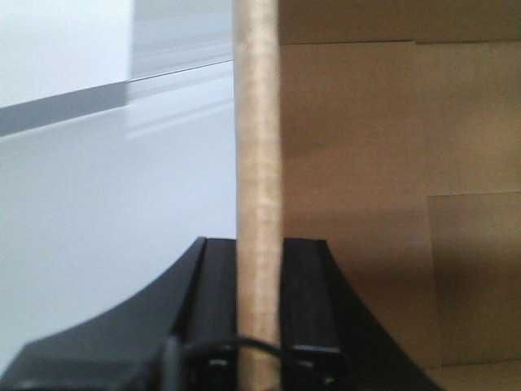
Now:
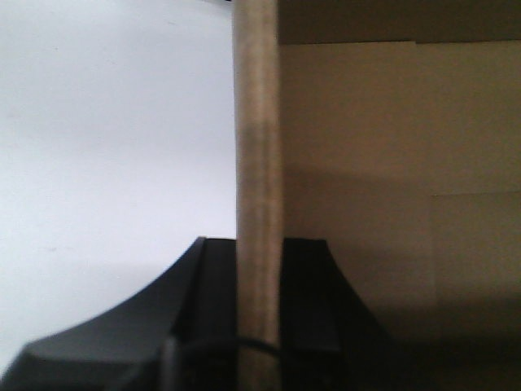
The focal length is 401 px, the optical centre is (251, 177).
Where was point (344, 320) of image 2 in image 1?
on the gripper
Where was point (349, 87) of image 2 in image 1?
[345, 89]
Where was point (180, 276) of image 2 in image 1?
on the gripper
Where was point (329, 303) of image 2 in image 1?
on the gripper
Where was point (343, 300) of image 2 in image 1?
on the gripper
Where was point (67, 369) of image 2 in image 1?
on the gripper
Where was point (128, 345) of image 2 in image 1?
on the gripper
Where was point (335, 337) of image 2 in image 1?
on the gripper
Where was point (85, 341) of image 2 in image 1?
on the gripper
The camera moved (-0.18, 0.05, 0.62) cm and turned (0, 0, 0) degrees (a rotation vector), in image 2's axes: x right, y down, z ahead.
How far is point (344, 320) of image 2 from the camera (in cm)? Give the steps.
In image 1: it moves with the camera, so can't triangulate
Estimated depth ~ 7.8 cm
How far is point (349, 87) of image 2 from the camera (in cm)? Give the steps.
In image 1: (345, 89)
Lens distortion: small
With the camera's turn undone = (345, 89) rotated by (0, 0, 0) degrees = (345, 89)
Shift in x = 345 - 349 = -4 px, too small to triangulate
Estimated depth ~ 31.3 cm
